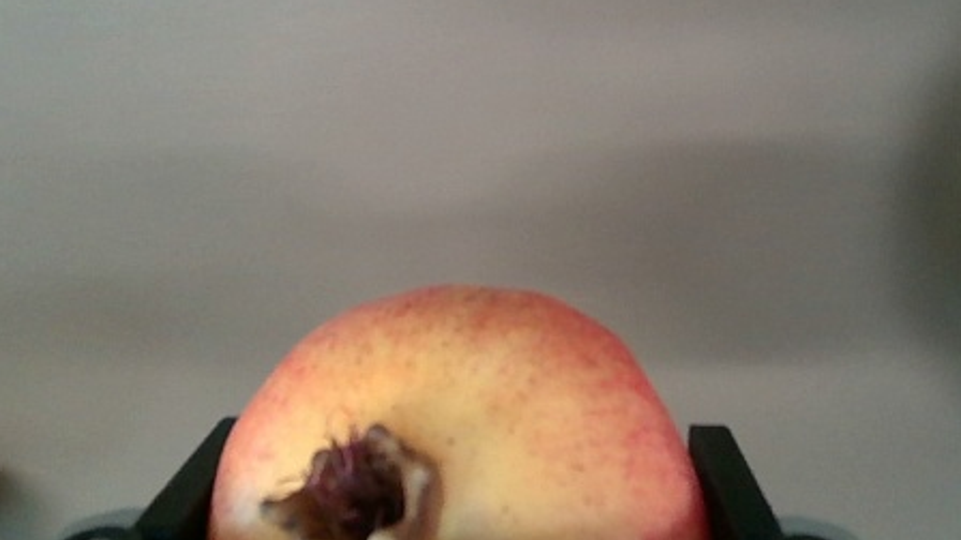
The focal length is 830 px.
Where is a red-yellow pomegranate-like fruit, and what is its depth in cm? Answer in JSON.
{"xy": [457, 478], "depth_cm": 10.5}
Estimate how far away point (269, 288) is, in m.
0.292
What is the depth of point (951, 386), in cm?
29.1
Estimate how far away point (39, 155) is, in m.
0.280
